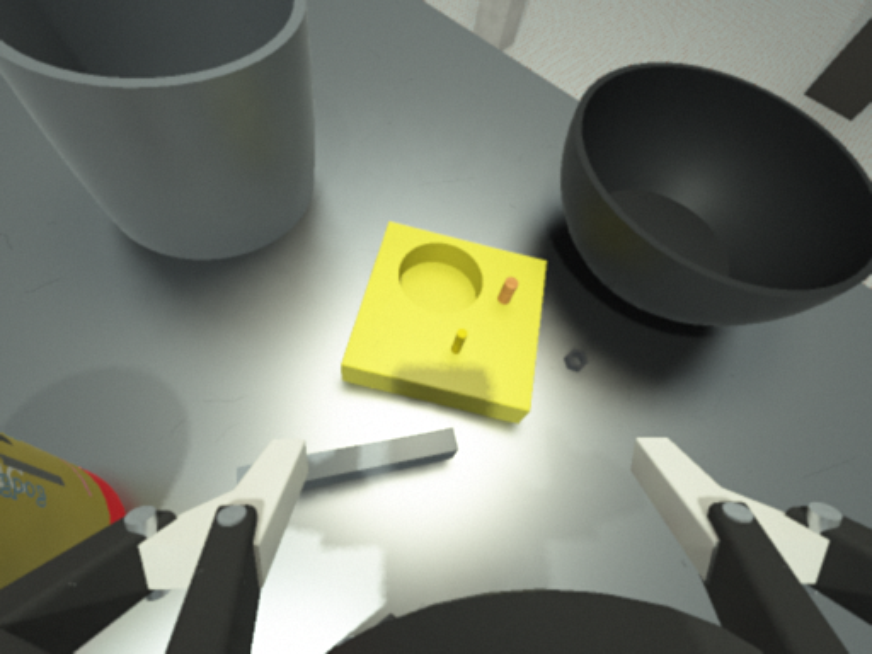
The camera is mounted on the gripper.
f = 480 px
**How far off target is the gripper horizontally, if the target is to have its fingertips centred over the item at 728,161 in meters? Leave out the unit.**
0.200

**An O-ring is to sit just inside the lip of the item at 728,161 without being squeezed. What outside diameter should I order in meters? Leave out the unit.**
0.143

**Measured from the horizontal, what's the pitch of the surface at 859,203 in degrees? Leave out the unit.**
88

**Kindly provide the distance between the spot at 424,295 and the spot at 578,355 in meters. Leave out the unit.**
0.082

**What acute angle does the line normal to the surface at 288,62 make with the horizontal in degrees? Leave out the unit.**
0

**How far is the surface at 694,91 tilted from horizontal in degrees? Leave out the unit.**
84

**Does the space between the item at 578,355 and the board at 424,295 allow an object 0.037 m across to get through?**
No

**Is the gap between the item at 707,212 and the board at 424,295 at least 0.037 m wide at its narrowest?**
No

